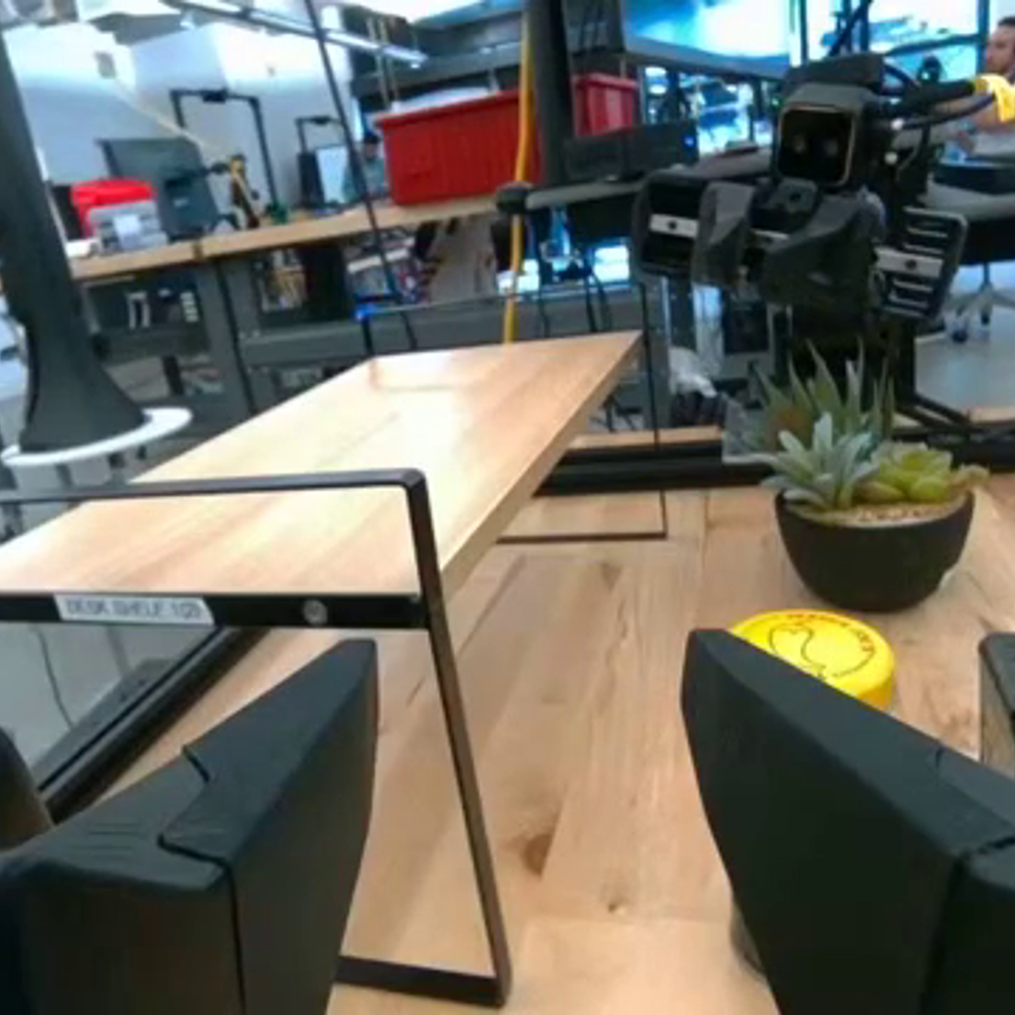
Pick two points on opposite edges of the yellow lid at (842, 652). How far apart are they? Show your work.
Real size ≈ 4.0 cm
Endpoints: (766, 614), (892, 677)
Size in pixels = √((892 - 766)² + (677 - 614)²) = 141 px
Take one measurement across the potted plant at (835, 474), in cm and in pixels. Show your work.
Real size ≈ 12.6 cm
Endpoints: (764, 412), (944, 570)
Size in pixels = √((944 - 764)² + (570 - 412)²) = 240 px
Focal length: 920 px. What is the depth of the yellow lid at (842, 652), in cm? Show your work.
Distance from the camera = focal length × real size / size in pixels = 920 × 4.0 / 141 = 26.1 cm
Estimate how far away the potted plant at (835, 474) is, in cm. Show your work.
Distance from the camera = focal length × real size / size in pixels = 920 × 12.6 / 240 = 48.3 cm
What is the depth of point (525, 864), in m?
0.360
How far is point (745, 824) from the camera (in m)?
0.089
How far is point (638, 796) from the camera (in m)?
0.386
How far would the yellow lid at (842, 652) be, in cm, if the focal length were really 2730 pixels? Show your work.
Distance from the camera = focal length × real size / size in pixels = 2730 × 4.0 / 141 = 77.4 cm
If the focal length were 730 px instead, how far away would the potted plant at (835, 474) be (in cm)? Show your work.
Distance from the camera = focal length × real size / size in pixels = 730 × 12.6 / 240 = 38.3 cm
